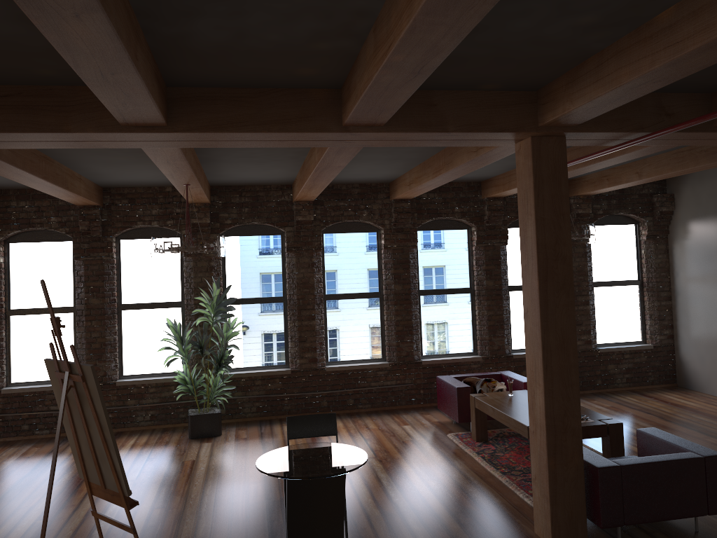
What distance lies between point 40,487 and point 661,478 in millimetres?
5871

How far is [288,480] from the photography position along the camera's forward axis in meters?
3.72

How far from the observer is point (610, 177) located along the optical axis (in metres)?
8.77

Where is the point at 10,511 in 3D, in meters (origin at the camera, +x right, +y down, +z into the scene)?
(-3.24, 2.52, 5.78)

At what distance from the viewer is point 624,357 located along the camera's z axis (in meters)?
9.98

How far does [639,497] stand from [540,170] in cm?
254

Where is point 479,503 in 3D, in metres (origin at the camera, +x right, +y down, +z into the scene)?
(1.07, 2.34, 5.52)

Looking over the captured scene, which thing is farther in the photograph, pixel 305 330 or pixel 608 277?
pixel 608 277

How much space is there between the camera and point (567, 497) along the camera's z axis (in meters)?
4.62

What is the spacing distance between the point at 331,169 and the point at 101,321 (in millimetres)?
4497

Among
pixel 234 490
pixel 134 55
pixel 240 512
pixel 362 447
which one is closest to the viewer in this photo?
pixel 134 55

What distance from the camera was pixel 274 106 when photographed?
4.26m

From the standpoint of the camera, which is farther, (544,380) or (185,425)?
(185,425)

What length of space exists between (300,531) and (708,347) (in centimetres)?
790

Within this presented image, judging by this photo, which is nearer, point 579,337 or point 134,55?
point 134,55

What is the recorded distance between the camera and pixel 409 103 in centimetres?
443

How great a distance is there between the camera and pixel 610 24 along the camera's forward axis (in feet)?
11.0

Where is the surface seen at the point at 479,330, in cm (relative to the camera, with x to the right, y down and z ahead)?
(189, 141, 965)

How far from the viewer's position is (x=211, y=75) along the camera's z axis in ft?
12.9

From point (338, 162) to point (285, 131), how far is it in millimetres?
1555

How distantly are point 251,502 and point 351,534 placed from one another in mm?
1219

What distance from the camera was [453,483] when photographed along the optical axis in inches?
238

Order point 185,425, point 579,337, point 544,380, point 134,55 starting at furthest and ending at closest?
1. point 579,337
2. point 185,425
3. point 544,380
4. point 134,55
